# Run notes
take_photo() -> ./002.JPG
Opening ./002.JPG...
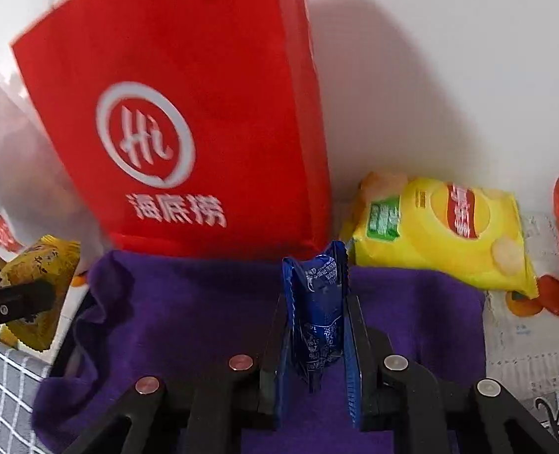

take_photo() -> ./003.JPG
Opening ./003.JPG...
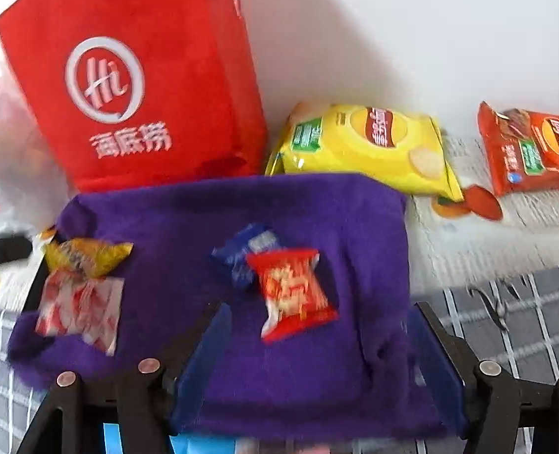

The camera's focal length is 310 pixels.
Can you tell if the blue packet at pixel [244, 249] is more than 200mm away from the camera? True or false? true
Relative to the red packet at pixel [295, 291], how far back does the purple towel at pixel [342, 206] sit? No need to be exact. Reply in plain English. From the viewpoint, the purple towel at pixel [342, 206] is farther than the red packet at pixel [295, 291] by approximately 51mm.
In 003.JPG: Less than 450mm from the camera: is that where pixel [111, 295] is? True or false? true
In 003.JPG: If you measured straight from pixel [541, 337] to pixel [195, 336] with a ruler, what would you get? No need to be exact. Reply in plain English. Between pixel [541, 337] and pixel [195, 336], the distance is 248mm.
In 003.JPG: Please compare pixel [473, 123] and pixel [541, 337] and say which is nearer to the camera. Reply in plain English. Looking at pixel [473, 123] and pixel [541, 337], what sits nearer the lens is pixel [541, 337].
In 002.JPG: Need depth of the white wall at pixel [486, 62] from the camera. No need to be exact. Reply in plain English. The depth of the white wall at pixel [486, 62] is 199mm.
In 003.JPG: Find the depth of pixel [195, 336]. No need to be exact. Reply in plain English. Seen from the camera, pixel [195, 336] lies at a depth of 88mm.
